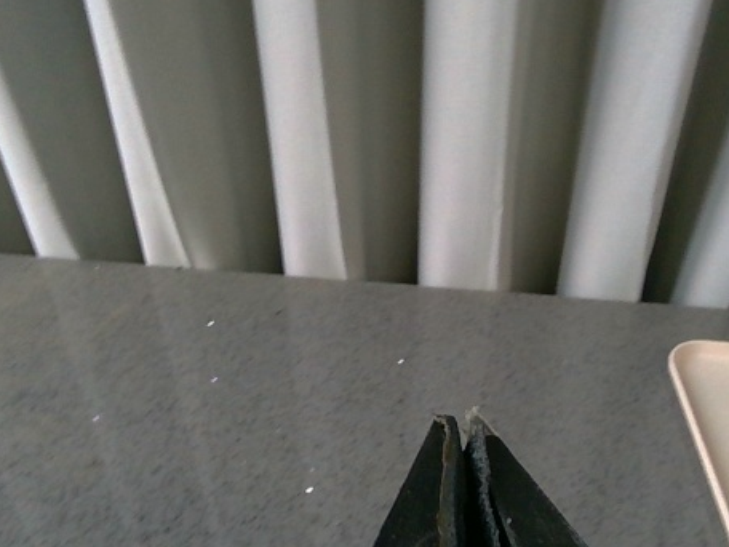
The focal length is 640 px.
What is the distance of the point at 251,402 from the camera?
1.506 feet

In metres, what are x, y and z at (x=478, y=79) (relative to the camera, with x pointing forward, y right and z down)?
(0.475, 0.085, -0.144)

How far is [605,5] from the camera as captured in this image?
1.503 ft

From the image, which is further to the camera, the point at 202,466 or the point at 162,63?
the point at 162,63

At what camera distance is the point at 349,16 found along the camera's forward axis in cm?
48.2

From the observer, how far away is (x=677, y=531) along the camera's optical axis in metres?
0.35

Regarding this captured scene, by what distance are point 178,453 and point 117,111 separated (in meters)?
0.28

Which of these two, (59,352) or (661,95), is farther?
(59,352)

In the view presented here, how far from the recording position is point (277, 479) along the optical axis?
15.57 inches

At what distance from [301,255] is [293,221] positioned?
1.46 inches

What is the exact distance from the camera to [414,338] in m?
0.53

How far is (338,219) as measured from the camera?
56.4 cm

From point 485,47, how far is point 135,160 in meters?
0.31

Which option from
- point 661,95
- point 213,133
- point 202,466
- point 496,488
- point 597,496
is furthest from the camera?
point 213,133

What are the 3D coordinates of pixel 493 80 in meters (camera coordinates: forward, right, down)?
(0.473, 0.095, -0.142)

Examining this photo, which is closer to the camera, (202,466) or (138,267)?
(202,466)

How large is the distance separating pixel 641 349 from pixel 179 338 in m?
0.38

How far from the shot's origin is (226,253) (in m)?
0.64

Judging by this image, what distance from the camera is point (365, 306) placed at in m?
0.57

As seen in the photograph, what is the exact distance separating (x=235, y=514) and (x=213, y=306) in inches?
9.36

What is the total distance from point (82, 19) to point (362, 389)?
15.19 inches

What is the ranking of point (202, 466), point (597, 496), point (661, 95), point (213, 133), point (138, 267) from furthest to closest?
point (138, 267)
point (213, 133)
point (661, 95)
point (202, 466)
point (597, 496)

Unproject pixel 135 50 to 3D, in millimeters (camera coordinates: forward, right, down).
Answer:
(497, -173, -168)
